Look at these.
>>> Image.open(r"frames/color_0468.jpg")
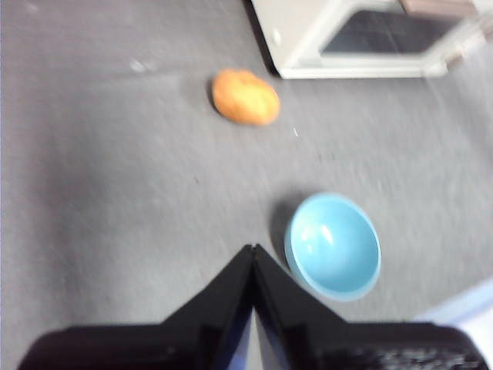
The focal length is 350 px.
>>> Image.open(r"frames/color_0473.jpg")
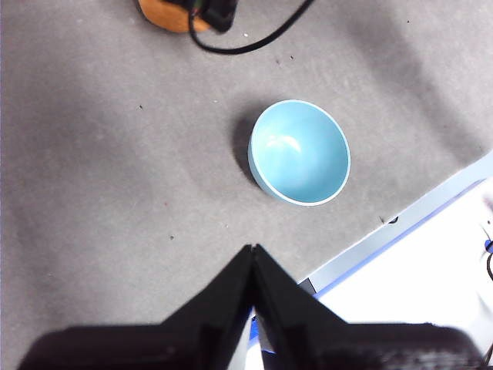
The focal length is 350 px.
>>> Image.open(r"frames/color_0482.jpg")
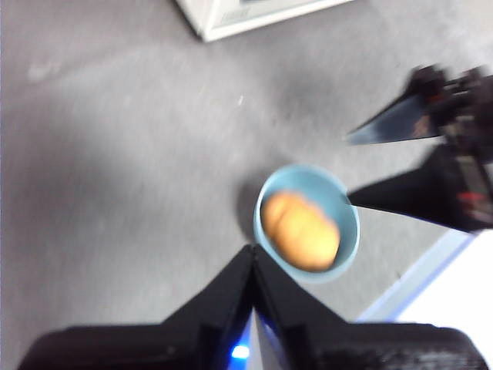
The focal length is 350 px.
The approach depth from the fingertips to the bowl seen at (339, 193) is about 0.264 m.
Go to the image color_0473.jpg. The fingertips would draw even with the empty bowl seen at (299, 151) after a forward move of 0.312 m.
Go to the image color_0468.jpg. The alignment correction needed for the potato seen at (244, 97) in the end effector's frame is 0.011 m to the left and 0.021 m up.
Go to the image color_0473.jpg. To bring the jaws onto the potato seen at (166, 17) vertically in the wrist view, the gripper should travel 0.109 m up.
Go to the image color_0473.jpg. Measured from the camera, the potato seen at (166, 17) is 0.386 m away.
